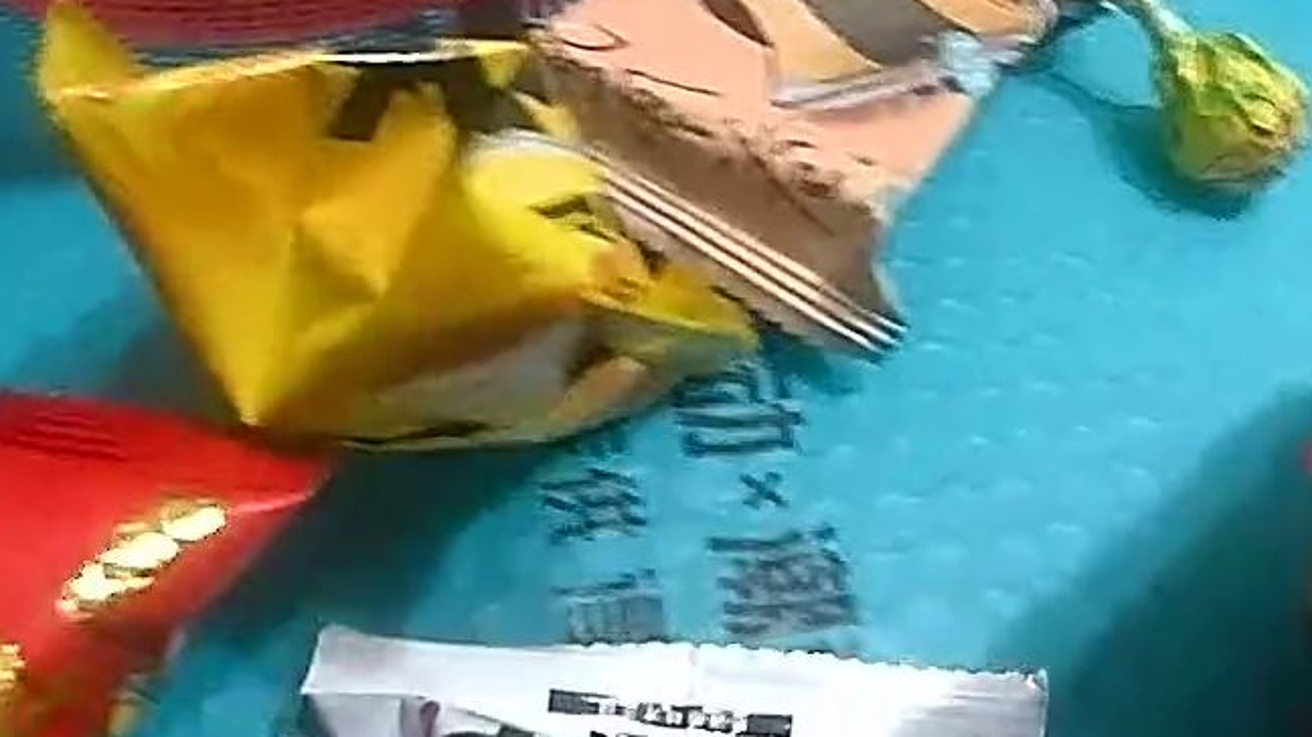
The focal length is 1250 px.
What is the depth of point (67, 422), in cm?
11.7
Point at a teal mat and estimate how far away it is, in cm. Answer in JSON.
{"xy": [1070, 333], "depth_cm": 17.1}
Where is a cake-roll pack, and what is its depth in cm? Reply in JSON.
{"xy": [802, 53], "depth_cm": 16.6}
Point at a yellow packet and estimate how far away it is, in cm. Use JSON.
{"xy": [357, 213], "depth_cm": 10.6}
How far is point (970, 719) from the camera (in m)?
0.11
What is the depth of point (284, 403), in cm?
11.1
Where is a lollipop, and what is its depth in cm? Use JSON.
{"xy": [1227, 104], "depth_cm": 17.8}
